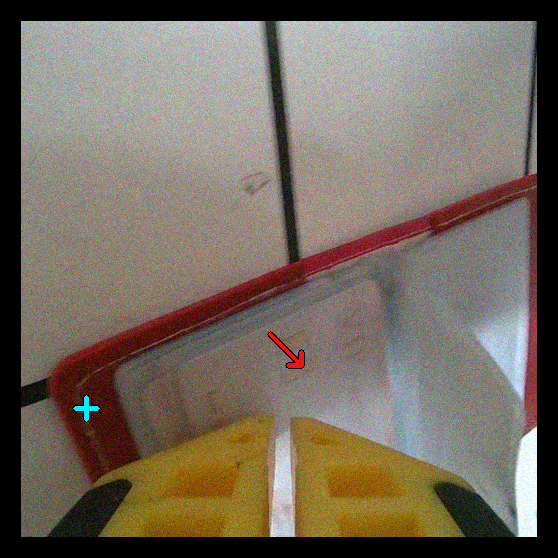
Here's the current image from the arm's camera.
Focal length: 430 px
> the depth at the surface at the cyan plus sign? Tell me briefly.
Estimated at 8.1 cm.
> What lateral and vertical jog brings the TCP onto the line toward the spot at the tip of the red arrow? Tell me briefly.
0.4 cm right and 0.8 cm up.
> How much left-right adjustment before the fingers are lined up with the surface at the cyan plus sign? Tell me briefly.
Best guess: 3.8 cm left.
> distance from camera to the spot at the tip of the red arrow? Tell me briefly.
Looks like 10.3 cm.
